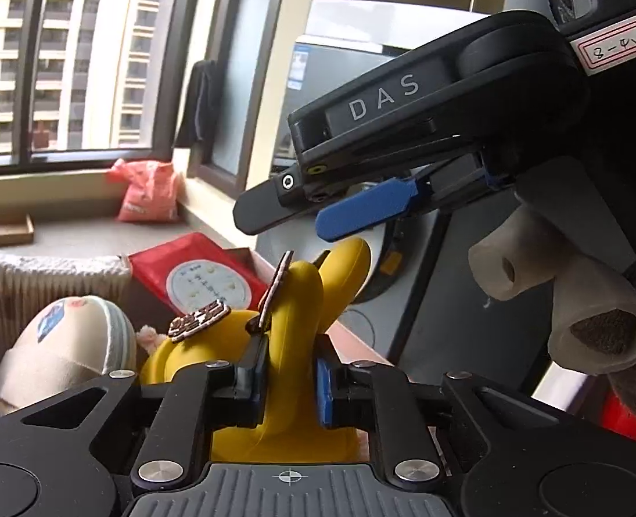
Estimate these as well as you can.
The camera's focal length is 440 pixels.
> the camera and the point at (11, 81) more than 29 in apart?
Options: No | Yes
Yes
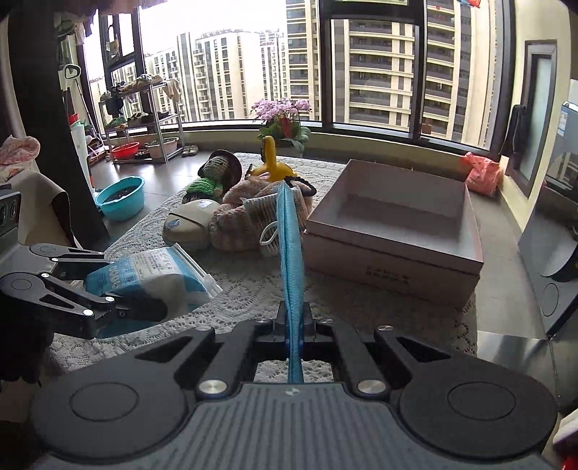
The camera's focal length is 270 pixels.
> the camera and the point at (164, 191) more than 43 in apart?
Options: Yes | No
Yes
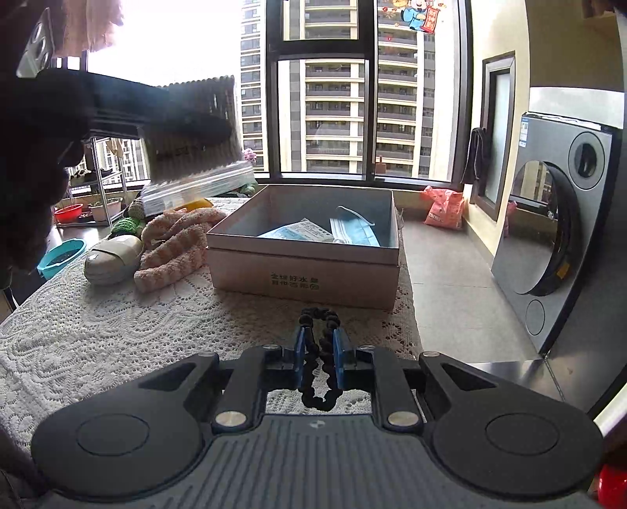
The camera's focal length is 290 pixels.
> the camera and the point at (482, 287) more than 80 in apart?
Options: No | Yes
No
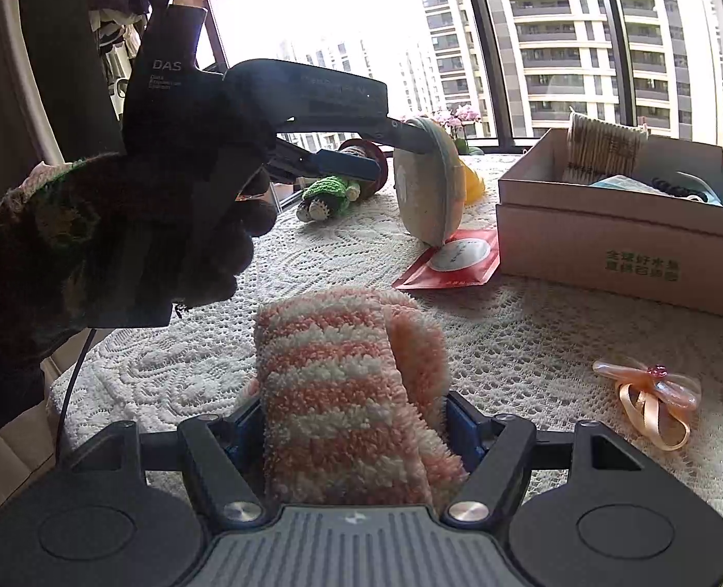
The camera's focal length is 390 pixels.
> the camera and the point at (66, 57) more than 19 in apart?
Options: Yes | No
Yes
